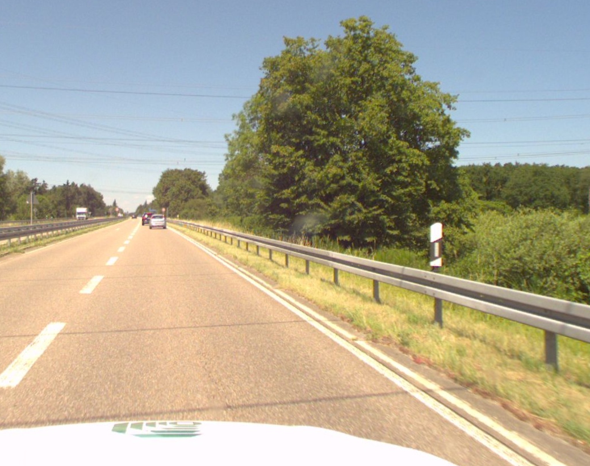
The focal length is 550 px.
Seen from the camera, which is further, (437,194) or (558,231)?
(437,194)

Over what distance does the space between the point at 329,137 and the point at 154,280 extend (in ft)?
50.3

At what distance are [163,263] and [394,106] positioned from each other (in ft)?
44.5

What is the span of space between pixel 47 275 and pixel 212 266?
15.4ft

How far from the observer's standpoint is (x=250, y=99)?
114 feet

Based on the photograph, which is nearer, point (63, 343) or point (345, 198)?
point (63, 343)

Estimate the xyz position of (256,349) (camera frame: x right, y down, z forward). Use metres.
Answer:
(-0.45, 1.27, 6.19)

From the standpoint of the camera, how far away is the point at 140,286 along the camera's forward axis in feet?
36.4

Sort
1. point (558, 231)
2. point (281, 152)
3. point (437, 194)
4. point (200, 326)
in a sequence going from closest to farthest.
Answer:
point (200, 326)
point (558, 231)
point (281, 152)
point (437, 194)

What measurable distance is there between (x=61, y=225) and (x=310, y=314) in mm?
35252

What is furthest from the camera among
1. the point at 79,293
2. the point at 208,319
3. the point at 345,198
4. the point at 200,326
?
the point at 345,198

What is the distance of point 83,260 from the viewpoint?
17117 mm

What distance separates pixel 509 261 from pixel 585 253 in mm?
1805

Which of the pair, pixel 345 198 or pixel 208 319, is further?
pixel 345 198

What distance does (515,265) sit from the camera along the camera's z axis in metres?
18.3

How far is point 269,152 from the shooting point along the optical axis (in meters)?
28.6

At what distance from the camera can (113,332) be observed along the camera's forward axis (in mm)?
6740

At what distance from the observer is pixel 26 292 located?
1003cm

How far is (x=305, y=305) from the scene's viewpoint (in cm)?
939

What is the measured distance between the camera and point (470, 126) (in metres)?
26.7

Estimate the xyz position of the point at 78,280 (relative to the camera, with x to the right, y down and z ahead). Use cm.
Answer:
(-492, 111, 1189)

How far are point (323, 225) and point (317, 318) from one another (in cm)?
1692

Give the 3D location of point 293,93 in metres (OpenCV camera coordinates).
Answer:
(-0.29, -7.46, 30.62)
